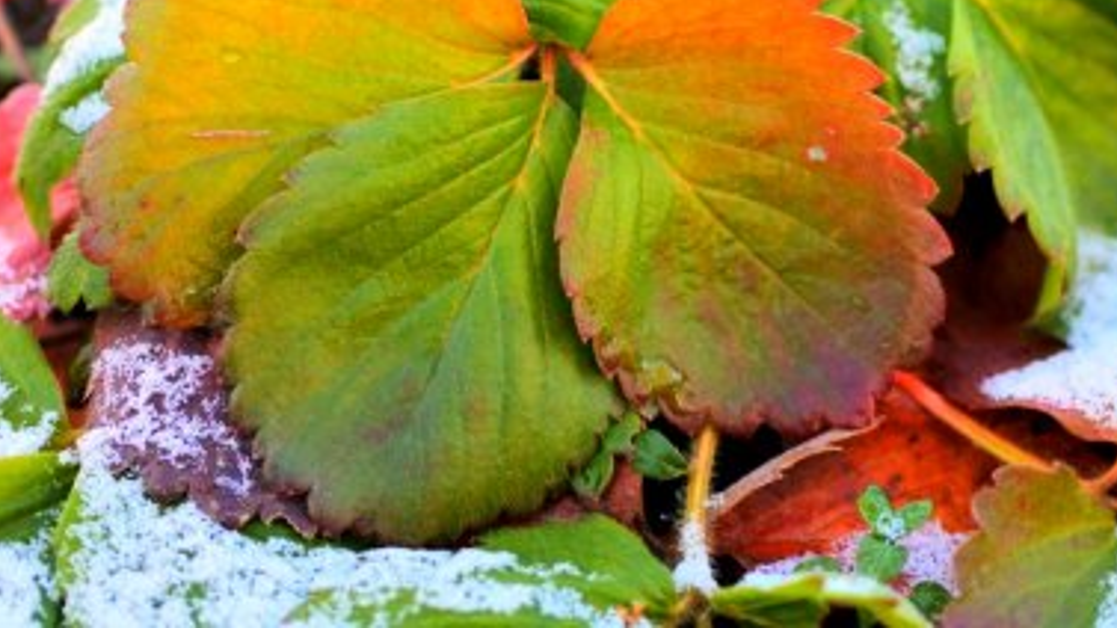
<question>How far is the leaf with serrated edge at x=742, y=205 from me, looking through this camera? No need to be exact.</question>
<answer>Approximately 29 centimetres.</answer>
